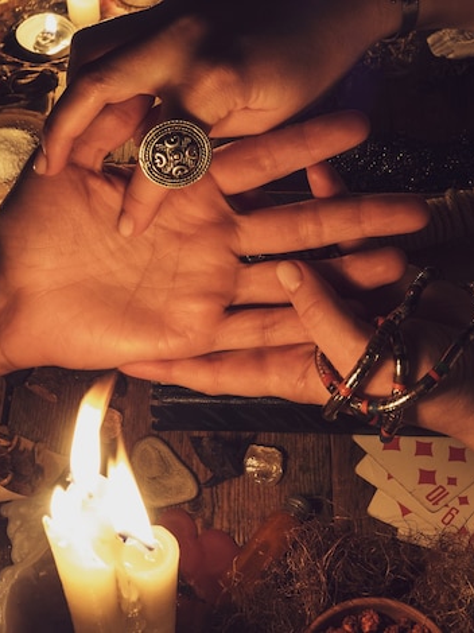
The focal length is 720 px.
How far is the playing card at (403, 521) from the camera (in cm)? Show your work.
Opposite edges: (370, 500), (432, 543)
Real size ≈ 3.5 cm
Apparent size = √((432 − 370)² + (543 − 500)²) = 75 px
Depth = focal length × real size / apparent size = 720 × 3.5 / 75 = 33.6 cm
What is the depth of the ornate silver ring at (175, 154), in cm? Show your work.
Opposite edges: (138, 154), (212, 154)
Real size ≈ 3.0 cm
Apparent size = 212 − 138 = 74 px
Depth = focal length × real size / apparent size = 720 × 3.0 / 74 = 29.2 cm
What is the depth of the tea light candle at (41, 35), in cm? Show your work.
Opposite edges: (14, 30), (76, 30)
Real size ≈ 4.1 cm
Apparent size = 76 − 14 = 62 px
Depth = focal length × real size / apparent size = 720 × 4.1 / 62 = 47.6 cm
